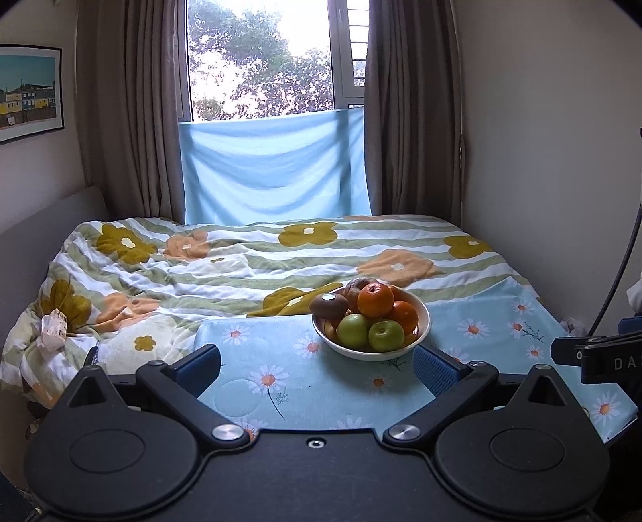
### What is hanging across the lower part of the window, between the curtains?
A plain light blue cloth

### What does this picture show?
A black robot gripper faces a bed with a flowered cover, where a bowl of fruit sits on a light blue daisy-patterned cloth in front of a curtained window.

### Is it more than 70 cm from the camera to the blue sheet at <273, 169>?
yes

